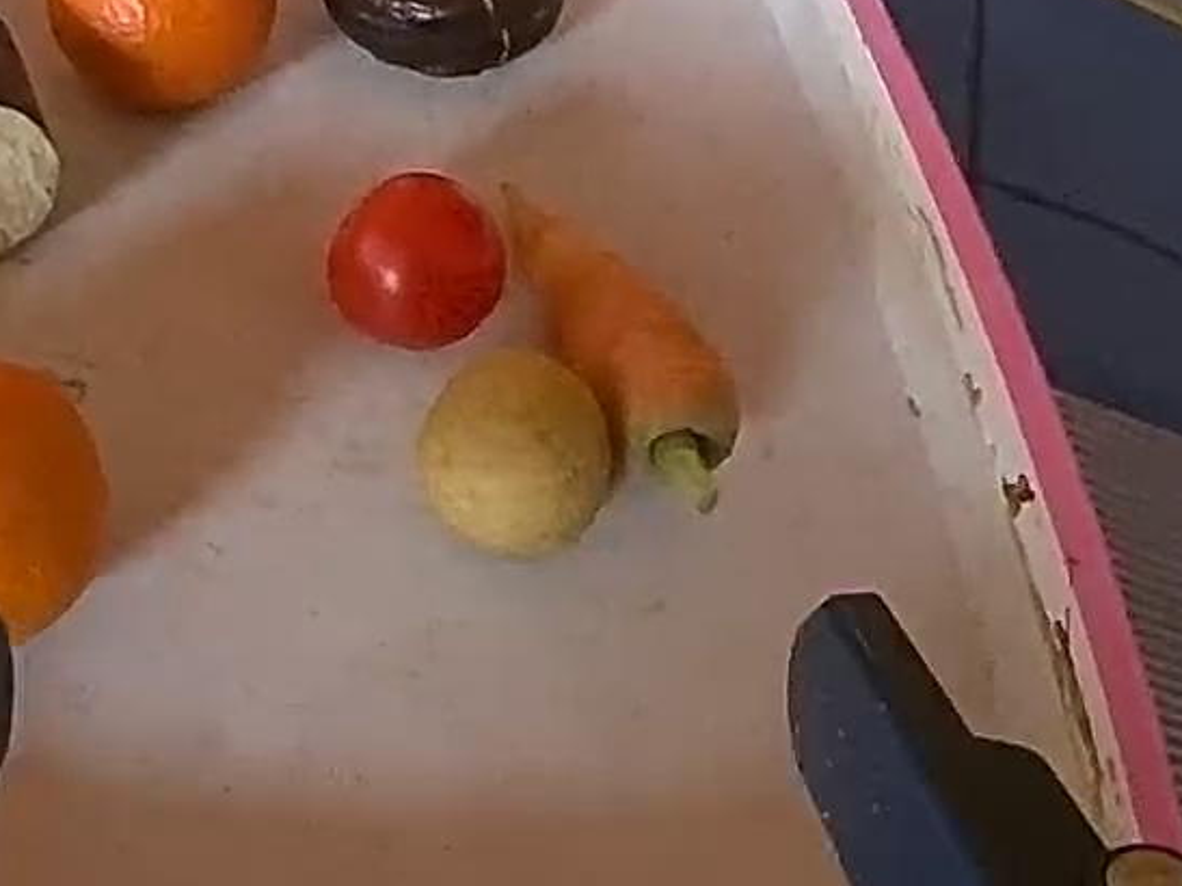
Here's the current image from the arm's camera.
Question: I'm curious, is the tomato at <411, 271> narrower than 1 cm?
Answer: no

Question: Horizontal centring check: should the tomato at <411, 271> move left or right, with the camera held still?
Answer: right

